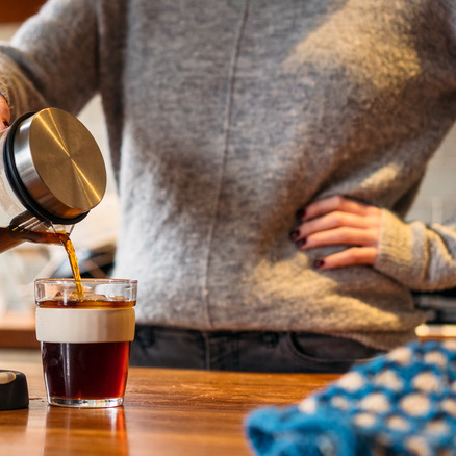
### I'm about to grab the metal plunger lid at pixel (55, 166). How wide is it? Tell me briefly.
The metal plunger lid at pixel (55, 166): about 0.091 m.

### If you measured straight from the metal plunger lid at pixel (55, 166) to the glass of coffee at pixel (85, 338) with a ruler, what would you get? Tell me briefly.
About 0.138 m, straight-line.

### What's the range from the camera to the glass of coffee? Tell me briefly.
0.974 m or so.

### What width must the gripper clear to close on the glass of coffee? Tell me briefly.
My estimate is 0.075 m.

